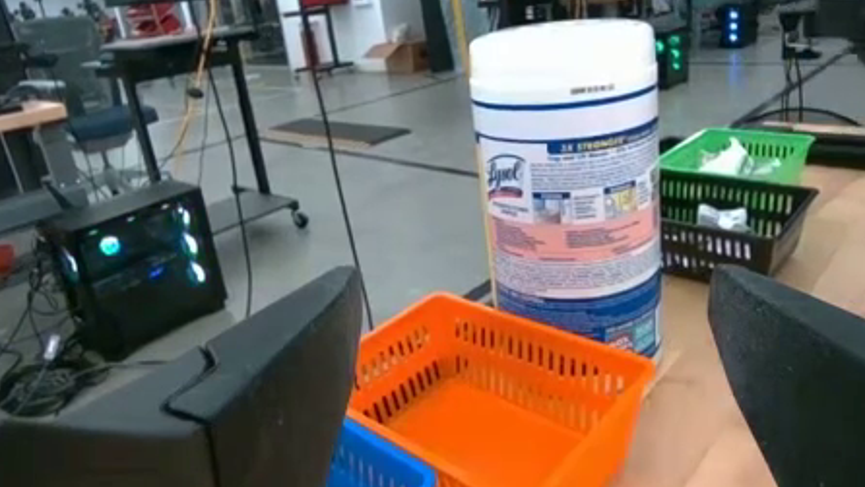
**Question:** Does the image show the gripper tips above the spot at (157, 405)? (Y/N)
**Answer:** Y.

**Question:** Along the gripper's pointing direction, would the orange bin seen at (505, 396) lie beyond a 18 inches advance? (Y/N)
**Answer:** N

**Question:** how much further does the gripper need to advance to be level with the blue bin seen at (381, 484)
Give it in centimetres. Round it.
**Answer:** 11 centimetres from the fingertips.

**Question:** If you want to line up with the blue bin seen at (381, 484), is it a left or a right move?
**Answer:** Left, no doubt.

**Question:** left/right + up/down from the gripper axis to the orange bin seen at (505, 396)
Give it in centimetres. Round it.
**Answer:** Shift 1 centimetre right and 20 centimetres down.

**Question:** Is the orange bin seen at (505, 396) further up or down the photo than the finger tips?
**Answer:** The orange bin seen at (505, 396) is further down in the photo.

